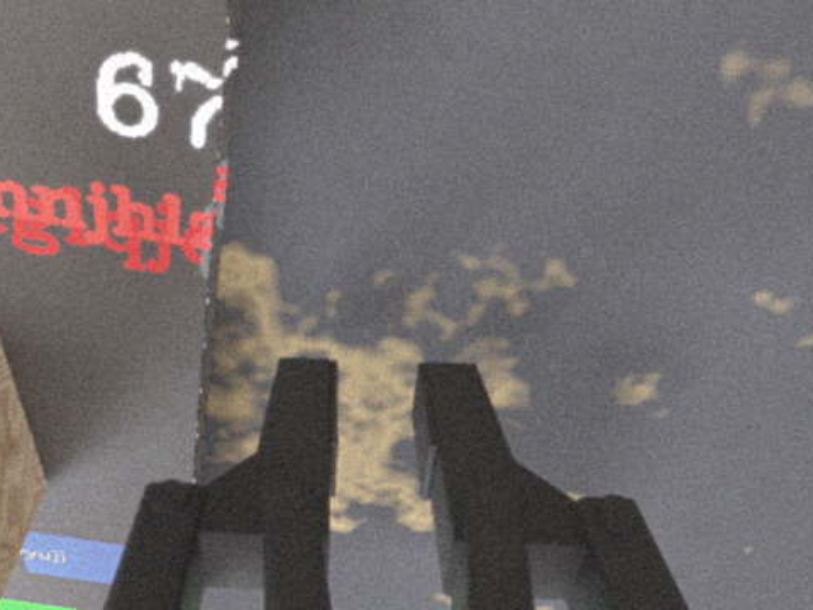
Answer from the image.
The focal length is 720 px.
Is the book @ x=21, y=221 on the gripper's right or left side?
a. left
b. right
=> a.
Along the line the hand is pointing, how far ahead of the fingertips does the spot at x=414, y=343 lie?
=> 1.1 centimeters.
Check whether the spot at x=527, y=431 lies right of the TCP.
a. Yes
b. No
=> a.
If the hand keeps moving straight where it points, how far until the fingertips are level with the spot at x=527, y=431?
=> 1.2 centimeters.
